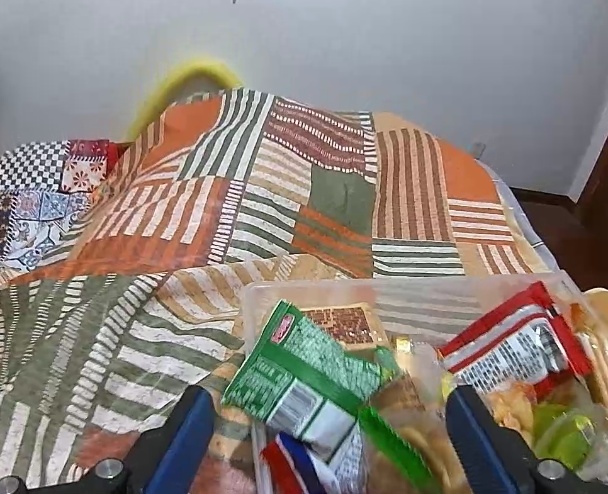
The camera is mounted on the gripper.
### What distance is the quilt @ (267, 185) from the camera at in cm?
49.6 centimetres

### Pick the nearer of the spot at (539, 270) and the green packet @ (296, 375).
the green packet @ (296, 375)

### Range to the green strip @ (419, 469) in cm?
11.0 centimetres

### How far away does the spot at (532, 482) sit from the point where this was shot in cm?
6.1 centimetres

